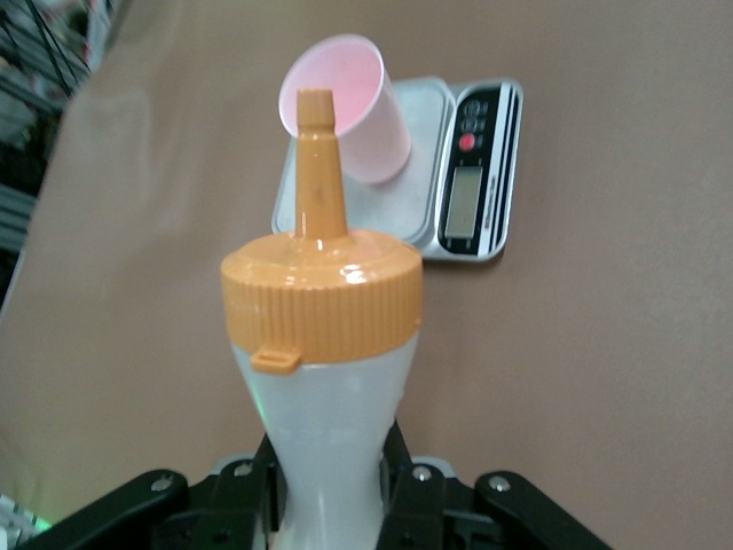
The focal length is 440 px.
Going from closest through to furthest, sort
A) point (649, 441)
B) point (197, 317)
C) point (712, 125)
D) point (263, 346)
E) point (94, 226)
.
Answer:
point (263, 346), point (649, 441), point (712, 125), point (197, 317), point (94, 226)

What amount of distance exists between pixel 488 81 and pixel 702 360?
0.260 m

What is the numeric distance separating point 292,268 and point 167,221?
47.6 cm

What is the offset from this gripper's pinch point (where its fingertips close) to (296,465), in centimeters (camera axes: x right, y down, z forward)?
(-0.8, -1.1, -5.0)

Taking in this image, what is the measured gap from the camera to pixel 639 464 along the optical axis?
0.858 feet

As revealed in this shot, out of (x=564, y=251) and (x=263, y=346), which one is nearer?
(x=263, y=346)

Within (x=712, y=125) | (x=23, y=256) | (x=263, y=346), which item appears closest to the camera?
(x=263, y=346)

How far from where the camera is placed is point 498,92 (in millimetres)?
343

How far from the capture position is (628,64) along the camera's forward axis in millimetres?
326

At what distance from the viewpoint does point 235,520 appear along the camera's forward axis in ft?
0.299

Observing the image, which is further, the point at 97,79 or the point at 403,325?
the point at 97,79

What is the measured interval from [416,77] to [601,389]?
0.303m

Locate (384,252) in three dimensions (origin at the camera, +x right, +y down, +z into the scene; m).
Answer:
(0.003, -0.005, 0.097)

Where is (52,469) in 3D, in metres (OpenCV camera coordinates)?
(-0.354, 0.214, 0.490)

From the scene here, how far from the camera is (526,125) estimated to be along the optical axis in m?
0.348

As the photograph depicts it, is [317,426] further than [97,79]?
No

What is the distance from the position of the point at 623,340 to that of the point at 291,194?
278mm

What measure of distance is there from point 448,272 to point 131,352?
0.359 metres

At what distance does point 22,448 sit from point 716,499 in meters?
0.670

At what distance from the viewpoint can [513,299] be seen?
12.53 inches

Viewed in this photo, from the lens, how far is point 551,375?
295mm

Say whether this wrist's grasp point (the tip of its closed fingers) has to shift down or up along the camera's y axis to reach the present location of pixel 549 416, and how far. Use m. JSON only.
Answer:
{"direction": "down", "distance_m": 0.032}

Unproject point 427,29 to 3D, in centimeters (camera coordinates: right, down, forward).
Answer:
(5.5, -23.4, 41.5)

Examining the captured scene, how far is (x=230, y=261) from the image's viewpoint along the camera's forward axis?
99mm

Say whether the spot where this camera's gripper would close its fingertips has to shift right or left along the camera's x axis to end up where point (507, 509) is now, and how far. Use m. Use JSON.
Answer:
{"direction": "right", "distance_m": 0.042}

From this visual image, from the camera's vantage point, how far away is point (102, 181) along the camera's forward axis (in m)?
0.591

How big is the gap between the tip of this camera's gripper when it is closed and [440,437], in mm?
173
